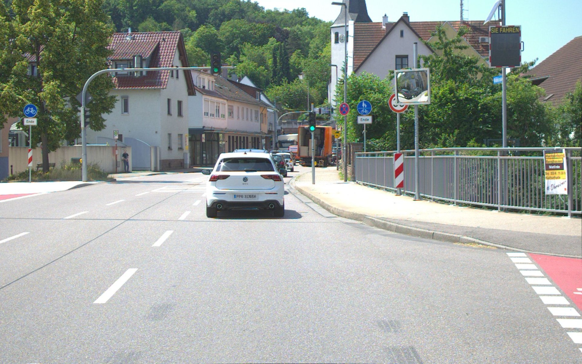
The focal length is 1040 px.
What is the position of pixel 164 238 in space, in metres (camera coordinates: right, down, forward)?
(-2.12, 1.02, 17.69)

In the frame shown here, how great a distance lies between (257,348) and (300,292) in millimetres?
3058

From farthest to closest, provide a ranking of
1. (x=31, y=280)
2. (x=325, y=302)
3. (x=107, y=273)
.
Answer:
1. (x=107, y=273)
2. (x=31, y=280)
3. (x=325, y=302)

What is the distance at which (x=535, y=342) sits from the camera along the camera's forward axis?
28.2 ft

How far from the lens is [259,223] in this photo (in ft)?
69.3

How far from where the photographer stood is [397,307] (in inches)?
403

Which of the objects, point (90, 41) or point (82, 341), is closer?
point (82, 341)

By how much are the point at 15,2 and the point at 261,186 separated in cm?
3385

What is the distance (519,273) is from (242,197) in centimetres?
1003

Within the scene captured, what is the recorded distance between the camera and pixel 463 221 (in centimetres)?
1911

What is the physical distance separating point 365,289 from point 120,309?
9.37ft

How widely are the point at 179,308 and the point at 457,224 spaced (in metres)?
9.18

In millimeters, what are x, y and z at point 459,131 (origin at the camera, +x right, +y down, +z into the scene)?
(7567, -2081, 46079)

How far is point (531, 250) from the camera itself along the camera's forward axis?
15.3 meters

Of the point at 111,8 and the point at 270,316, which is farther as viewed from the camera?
the point at 111,8

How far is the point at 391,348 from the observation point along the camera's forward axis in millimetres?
8237

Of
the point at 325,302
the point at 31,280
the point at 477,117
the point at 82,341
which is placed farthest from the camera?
the point at 477,117

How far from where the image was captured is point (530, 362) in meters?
7.71

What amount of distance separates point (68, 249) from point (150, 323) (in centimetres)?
707

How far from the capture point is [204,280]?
12.3 m

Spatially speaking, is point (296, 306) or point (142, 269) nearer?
point (296, 306)

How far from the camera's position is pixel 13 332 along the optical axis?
8.80 metres

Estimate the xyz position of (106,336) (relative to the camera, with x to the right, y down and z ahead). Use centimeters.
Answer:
(-152, 131, 867)
